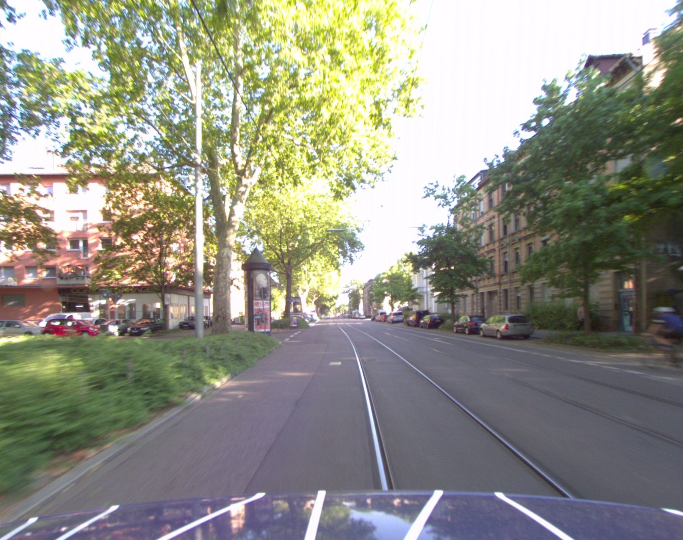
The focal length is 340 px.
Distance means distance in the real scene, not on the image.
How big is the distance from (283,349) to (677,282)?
20931 millimetres

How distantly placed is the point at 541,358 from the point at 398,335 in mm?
12282

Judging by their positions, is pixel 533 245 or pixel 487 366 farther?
pixel 533 245

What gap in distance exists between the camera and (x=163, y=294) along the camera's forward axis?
2855cm

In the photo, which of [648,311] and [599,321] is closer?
[648,311]

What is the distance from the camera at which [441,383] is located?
308 inches

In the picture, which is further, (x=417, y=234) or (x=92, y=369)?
(x=417, y=234)

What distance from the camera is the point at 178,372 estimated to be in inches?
282

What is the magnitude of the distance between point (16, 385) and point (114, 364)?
1.47 meters

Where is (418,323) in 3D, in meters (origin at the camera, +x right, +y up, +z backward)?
(8.78, -6.29, -39.89)

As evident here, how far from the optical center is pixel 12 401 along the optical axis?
322 centimetres

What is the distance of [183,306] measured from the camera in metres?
38.3

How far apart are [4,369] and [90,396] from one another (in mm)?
1456

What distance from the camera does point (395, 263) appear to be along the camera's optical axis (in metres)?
62.3

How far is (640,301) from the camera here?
766 inches

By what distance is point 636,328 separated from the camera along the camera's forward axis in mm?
19355

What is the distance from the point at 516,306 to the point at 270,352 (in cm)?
2563

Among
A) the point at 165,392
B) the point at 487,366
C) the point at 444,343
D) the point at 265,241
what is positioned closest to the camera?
the point at 165,392

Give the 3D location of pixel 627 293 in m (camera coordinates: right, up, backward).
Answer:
(16.20, -1.46, -20.59)

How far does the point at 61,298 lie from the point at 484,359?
40256 millimetres

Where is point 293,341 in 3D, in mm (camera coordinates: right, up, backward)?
(-3021, -4449, -20700)

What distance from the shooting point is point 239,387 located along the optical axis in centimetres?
793

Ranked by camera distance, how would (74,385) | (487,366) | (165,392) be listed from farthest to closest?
(487,366)
(165,392)
(74,385)
